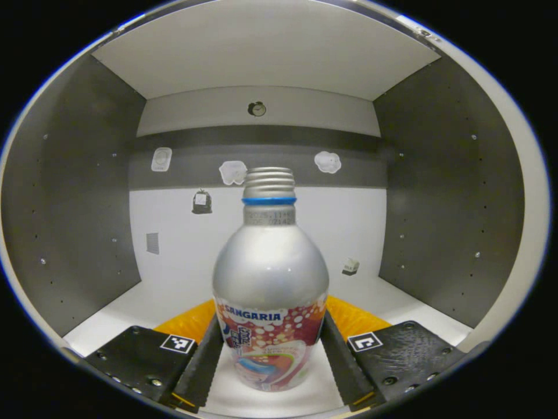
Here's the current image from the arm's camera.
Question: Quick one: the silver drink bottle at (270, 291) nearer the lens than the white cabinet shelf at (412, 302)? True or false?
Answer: true

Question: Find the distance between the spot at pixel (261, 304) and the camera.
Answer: 6.3 centimeters

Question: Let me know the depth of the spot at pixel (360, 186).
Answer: 30.4 centimeters

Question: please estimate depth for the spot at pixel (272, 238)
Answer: 7.8 centimeters

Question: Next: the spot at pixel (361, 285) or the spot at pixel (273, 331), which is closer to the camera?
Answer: the spot at pixel (273, 331)

